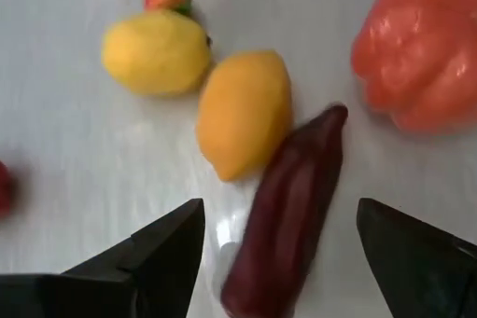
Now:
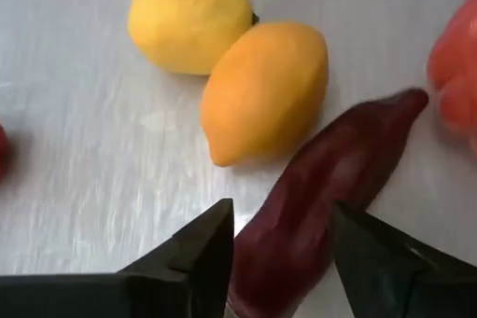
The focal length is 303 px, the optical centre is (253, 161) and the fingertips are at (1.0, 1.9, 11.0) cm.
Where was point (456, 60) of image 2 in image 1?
[367, 58]
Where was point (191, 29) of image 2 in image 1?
[158, 57]
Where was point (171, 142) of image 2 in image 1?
[154, 156]
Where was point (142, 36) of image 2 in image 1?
[116, 71]
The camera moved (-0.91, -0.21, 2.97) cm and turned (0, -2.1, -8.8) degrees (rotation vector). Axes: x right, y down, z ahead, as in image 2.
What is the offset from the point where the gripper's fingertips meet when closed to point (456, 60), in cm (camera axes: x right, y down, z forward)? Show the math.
Match in image 1: (367, 58)
Lens distortion: small
Corrected for the turn = (367, 58) rotated by (0, 2.1, 8.8) degrees = (395, 76)
Disparity in x = 395 - 456 = -61 px
Pixels from centre = 395 - 253 = 142 px
Depth = (focal length * move right - pixels from centre * move ahead) / disparity = (303 * (-0.91) - 142 * 2.97) / (-61) = (-275.73 - 421.74) / (-61) = -697.47 / (-61) = 11.4 cm
Right of the camera ~ 7.8 cm
Down from the camera ~ -3.9 cm
Offset = (right, down, depth) - fingertips = (7.8, -3.9, 11.4) - (1.0, 1.9, 11.0) = (6.8, -5.8, 0.4) cm
Between the fingers? no
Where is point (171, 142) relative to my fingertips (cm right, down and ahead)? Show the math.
Match in image 1: (154, 156)
Lens distortion: small
Corrected for the turn = (154, 156) rotated by (0, 2.1, 8.8) degrees = (168, 142)
Disparity in x = 168 - 171 = -3 px, too small to triangulate
Estimated depth ~ 18.1 cm
Right of the camera = (x - centre x) * depth / focal length = (171 - 253) * 18.1 / 303 = -4.9 cm
Down from the camera = (y - centre y) * depth / focal length = (142 - 161) * 18.1 / 303 = -1.1 cm
Offset = (right, down, depth) - fingertips = (-4.9, -1.1, 18.1) - (1.0, 1.9, 11.0) = (-5.9, -3.0, 7.1) cm
Between the fingers? no
